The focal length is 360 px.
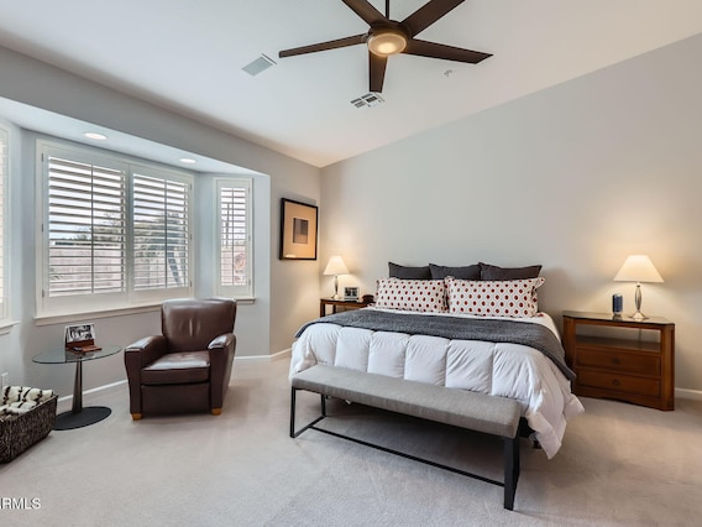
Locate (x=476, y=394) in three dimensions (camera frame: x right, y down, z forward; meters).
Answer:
(0.77, 0.80, 2.21)

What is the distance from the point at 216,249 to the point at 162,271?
64 centimetres

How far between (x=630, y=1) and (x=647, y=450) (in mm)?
3233

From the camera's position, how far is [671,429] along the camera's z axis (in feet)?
8.84

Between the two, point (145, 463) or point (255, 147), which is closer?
point (145, 463)

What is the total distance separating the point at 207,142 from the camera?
3.60 m

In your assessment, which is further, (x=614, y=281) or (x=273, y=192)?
(x=273, y=192)

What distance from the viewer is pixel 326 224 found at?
207 inches

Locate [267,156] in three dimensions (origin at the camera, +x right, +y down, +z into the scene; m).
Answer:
(-1.01, -1.30, 4.32)

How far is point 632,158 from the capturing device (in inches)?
139

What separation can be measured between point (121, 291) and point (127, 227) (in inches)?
25.5

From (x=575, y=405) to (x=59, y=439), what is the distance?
11.7ft

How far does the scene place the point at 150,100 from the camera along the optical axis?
10.1ft

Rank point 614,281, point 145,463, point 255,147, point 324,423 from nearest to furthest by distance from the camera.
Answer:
point 145,463 → point 324,423 → point 614,281 → point 255,147

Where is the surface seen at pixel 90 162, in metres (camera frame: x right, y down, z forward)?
(-2.41, -0.93, 3.29)

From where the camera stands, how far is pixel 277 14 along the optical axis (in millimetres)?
2310

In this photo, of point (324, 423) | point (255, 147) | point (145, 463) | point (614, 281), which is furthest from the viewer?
point (255, 147)

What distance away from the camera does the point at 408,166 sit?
4681mm

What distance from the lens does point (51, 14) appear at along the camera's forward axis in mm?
2063

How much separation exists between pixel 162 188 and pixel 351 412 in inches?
120

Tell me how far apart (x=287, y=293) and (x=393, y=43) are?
10.8 feet

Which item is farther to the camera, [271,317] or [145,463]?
[271,317]

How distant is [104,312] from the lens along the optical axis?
3350 millimetres
